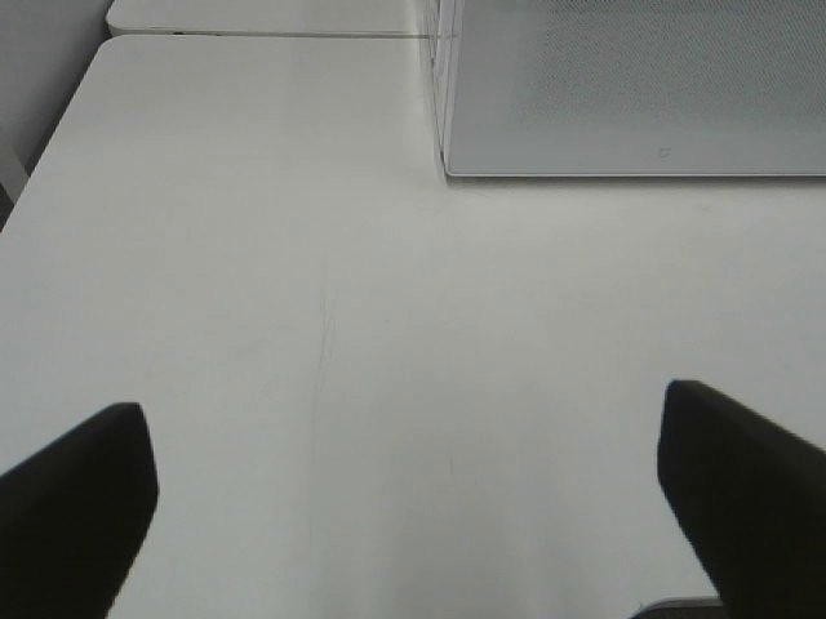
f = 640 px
(1) In the wrist cam view, is the microwave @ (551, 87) up or down from where the gripper points, and by how much? Answer in centimetres. Return JSON. Count up as positive.
Solution: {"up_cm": 3.9}
(2) sideways offset the microwave vs gripper
Answer in centimetres. Return JSON. Use signs: + is left.
Solution: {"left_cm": -11.0}
(3) find the forward offset of the microwave from the fingertips along the approach axis
Answer in centimetres. Return JSON.
Solution: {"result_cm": 39.0}
